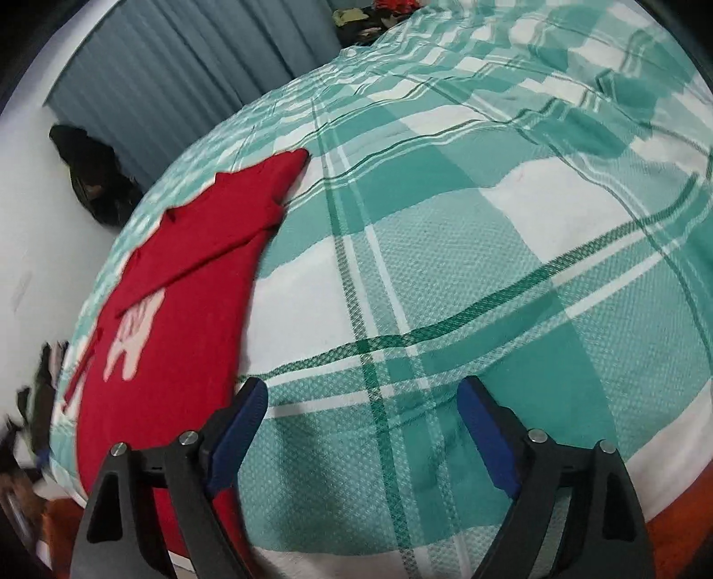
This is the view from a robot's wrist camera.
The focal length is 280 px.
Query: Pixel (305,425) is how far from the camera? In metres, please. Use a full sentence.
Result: In camera coordinates, pixel (305,425) has a depth of 0.112 meters.
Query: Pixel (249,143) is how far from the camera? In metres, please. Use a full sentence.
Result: In camera coordinates, pixel (249,143) has a depth of 0.471 meters.
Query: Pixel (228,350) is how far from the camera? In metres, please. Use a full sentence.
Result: In camera coordinates, pixel (228,350) has a depth of 0.152 meters.
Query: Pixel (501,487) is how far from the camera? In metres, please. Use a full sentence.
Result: In camera coordinates, pixel (501,487) has a depth of 0.058 meters.
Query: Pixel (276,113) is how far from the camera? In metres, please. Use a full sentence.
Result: In camera coordinates, pixel (276,113) has a depth of 0.583 meters.
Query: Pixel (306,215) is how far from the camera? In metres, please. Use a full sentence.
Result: In camera coordinates, pixel (306,215) has a depth of 0.205 meters.
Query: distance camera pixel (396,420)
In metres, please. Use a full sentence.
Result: The range from the camera to pixel (396,420) is 0.100 meters.
